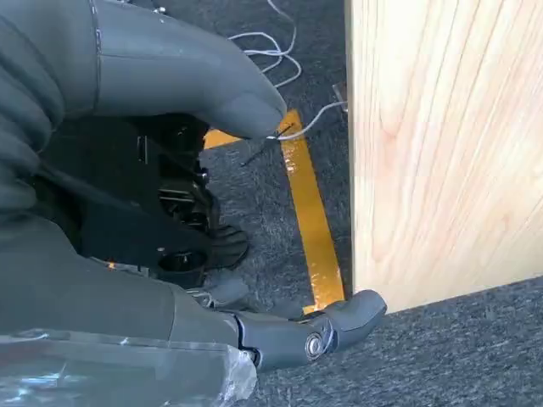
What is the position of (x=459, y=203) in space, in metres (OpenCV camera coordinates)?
(0.199, 0.000, 0.379)

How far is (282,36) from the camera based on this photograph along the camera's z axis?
1234mm

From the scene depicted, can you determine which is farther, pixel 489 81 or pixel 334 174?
pixel 334 174

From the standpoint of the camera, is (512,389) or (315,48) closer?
(512,389)

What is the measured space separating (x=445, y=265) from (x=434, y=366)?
21.2 cm

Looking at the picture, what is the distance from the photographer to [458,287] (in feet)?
2.044

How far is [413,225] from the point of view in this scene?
40.2cm

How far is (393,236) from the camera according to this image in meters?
0.413

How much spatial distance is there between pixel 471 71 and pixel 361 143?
0.282 ft

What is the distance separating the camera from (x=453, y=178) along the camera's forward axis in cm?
33.7

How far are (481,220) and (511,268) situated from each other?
0.790 ft

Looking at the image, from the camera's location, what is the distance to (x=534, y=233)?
483 millimetres

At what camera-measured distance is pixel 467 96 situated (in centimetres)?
25.3

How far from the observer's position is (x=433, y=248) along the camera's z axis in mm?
465

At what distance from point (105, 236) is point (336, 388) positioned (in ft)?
1.643

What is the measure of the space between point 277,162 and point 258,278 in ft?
1.019

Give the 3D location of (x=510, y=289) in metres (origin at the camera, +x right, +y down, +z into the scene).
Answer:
(0.445, 0.161, 0.658)

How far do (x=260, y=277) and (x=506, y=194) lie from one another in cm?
50.0

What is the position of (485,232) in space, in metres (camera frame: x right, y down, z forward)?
(0.272, 0.037, 0.451)

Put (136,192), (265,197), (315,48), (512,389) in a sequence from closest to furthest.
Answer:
(136,192) < (512,389) < (265,197) < (315,48)

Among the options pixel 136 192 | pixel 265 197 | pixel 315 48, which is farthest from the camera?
pixel 315 48

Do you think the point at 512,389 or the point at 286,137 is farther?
the point at 286,137

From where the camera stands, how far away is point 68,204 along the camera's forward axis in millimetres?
253
